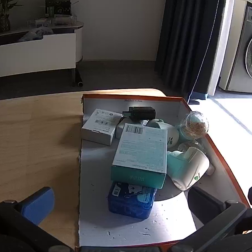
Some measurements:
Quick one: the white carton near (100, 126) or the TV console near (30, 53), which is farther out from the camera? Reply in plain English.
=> The TV console is farther.
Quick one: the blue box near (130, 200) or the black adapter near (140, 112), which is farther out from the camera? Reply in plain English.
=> The black adapter is farther.
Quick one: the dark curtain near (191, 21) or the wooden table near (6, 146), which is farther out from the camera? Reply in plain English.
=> The dark curtain is farther.
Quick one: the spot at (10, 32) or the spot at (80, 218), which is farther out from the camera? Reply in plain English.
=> The spot at (10, 32) is farther.
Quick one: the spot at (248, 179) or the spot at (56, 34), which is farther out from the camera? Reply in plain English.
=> The spot at (56, 34) is farther.
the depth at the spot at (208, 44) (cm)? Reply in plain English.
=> 115.3 cm.
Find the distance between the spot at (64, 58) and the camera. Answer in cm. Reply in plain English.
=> 118.9 cm or so.
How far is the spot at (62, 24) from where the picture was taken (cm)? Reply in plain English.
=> Roughly 123.8 cm.
